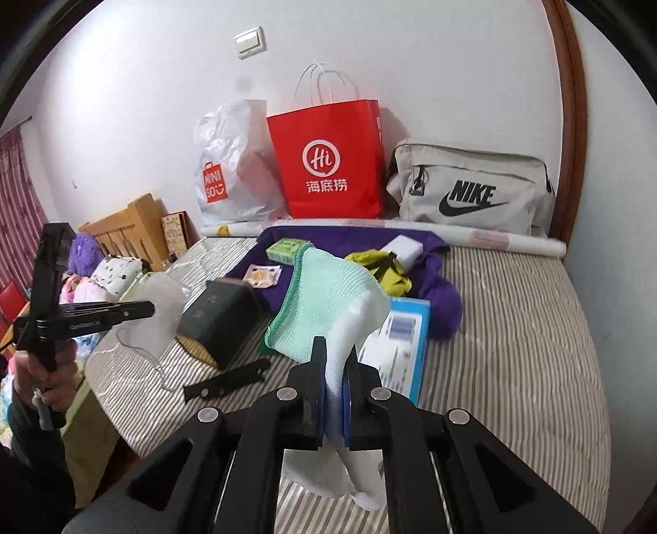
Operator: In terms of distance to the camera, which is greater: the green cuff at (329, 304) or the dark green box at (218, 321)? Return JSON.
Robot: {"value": "dark green box"}
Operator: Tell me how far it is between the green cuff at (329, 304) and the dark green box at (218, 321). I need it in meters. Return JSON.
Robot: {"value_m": 0.225}
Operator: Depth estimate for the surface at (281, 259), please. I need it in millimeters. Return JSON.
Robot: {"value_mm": 462}
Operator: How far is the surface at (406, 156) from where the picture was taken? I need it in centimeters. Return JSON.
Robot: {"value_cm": 45.9}
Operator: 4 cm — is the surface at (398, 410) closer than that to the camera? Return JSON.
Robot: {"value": false}
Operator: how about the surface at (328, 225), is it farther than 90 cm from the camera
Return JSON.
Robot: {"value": false}
